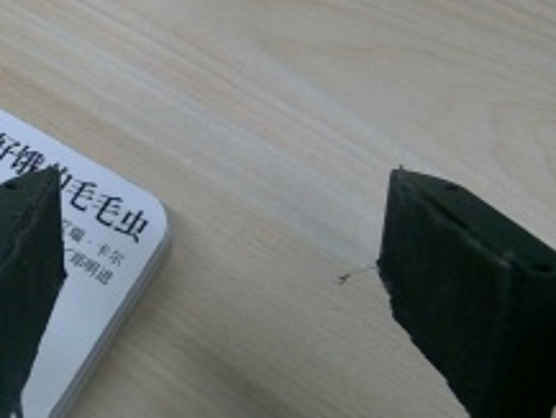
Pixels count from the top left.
Point (511,329) — depth? A rough figure will do.
Answer: I'd estimate 7 cm.
Work out how far point (375,211) is from the camera's viewpoint. A rough figure will do.
Answer: It's about 17 cm away.
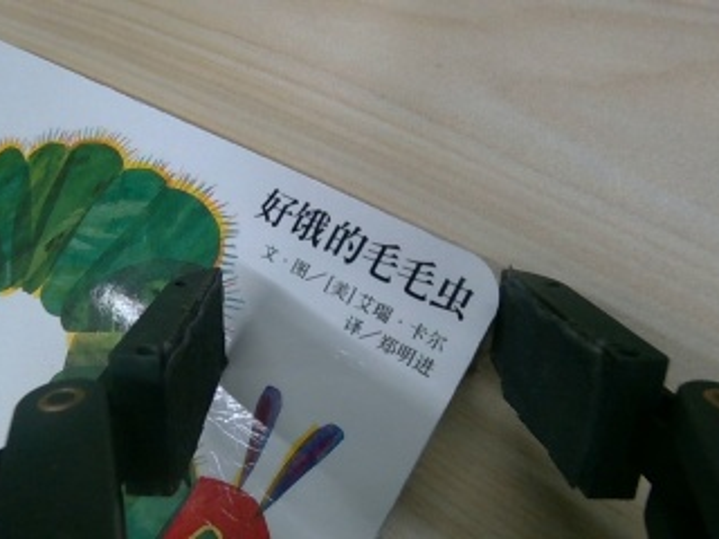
The cover seen at (335,337) — depth? A rough figure will do.
Answer: I'd estimate 12 cm.
Work out how far point (407,223) is from the camera's viewpoint. A rough figure will do.
Answer: It's about 12 cm away.
